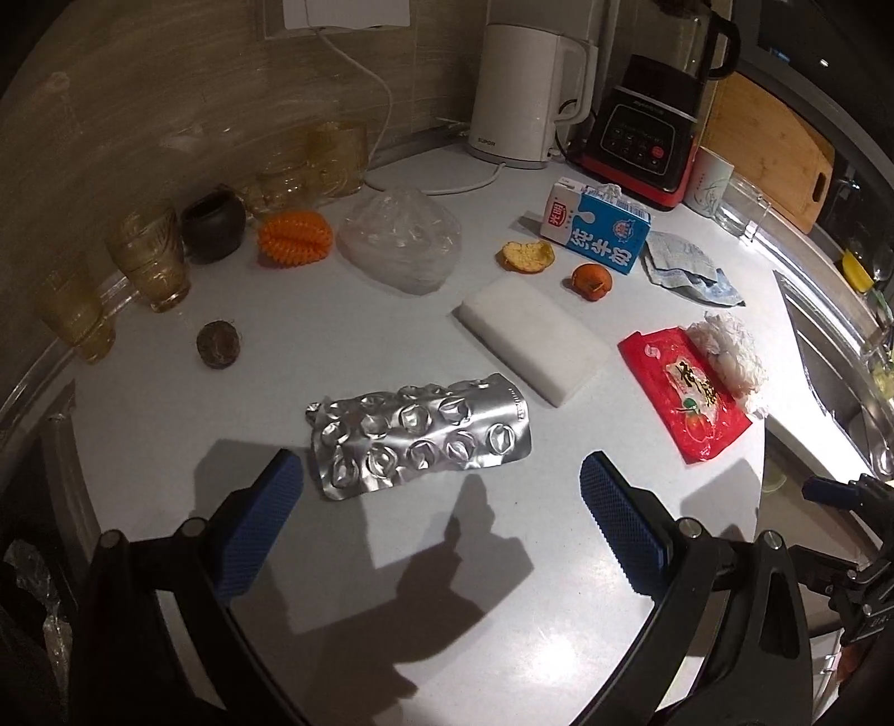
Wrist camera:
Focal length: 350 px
Query: After a left-right flip of the image, is the crumpled foil blister pack to the left or right of the red snack wrapper?
Result: right
Query: Turning the image 90 degrees counterclockwise, in which half would the red snack wrapper land, top or bottom?
Result: top
